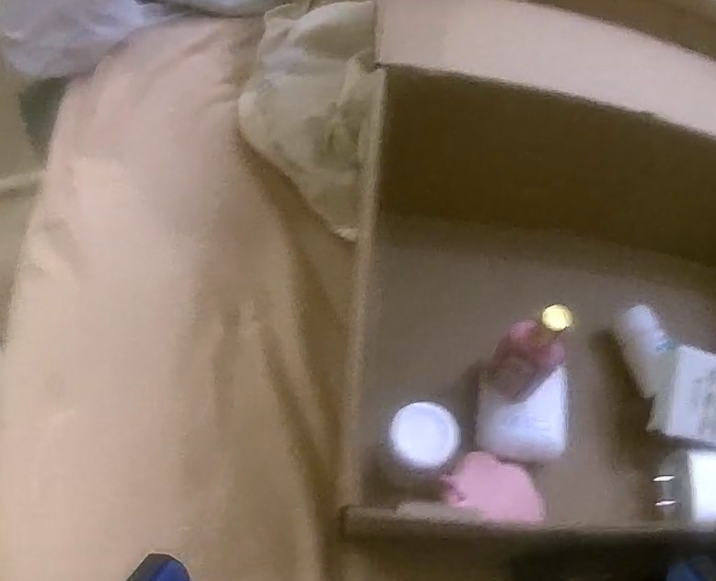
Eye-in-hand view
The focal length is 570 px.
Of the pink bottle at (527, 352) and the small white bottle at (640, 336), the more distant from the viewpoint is the small white bottle.
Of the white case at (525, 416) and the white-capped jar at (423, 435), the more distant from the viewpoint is the white case.
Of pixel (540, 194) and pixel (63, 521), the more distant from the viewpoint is pixel (540, 194).
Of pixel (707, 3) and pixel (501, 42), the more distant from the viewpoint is pixel (707, 3).
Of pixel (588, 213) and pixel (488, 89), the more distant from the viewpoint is pixel (588, 213).
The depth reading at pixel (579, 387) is 274 millimeters.
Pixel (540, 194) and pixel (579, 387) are 105 millimeters apart.
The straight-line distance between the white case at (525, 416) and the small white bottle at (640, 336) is 81 millimeters.
